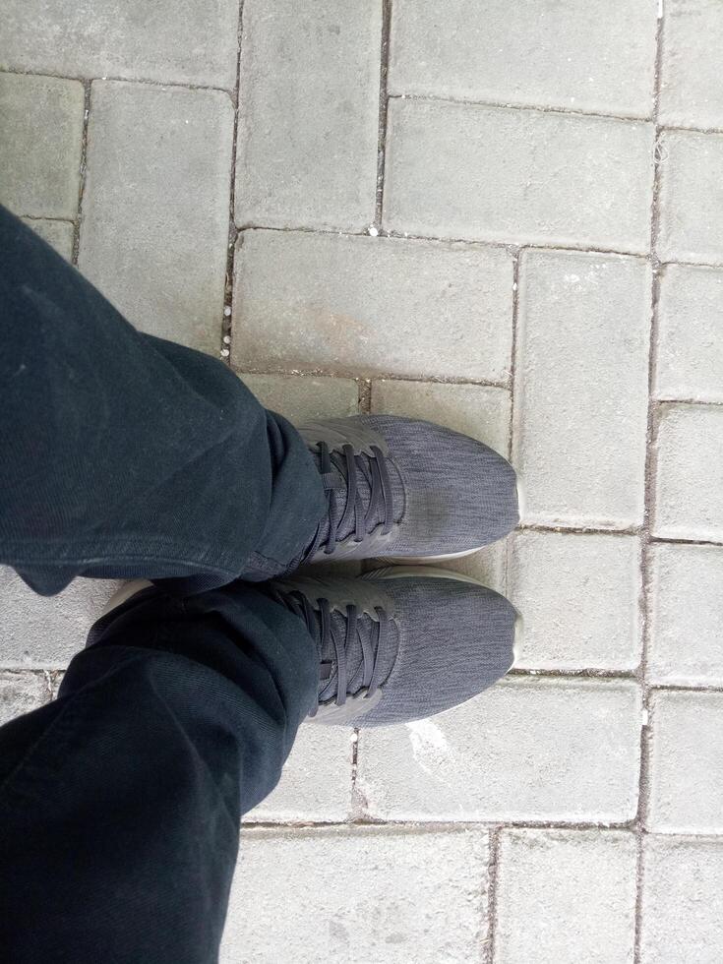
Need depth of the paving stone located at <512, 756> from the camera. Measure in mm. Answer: Around 778 mm.
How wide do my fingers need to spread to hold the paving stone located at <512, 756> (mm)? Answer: Probably around 98 mm.
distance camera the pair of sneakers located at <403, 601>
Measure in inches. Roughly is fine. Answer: It's roughly 30 in from the lens.
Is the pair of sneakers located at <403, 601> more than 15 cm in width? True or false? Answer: True
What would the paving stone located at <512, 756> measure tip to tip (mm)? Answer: It measures roughly 202 mm.
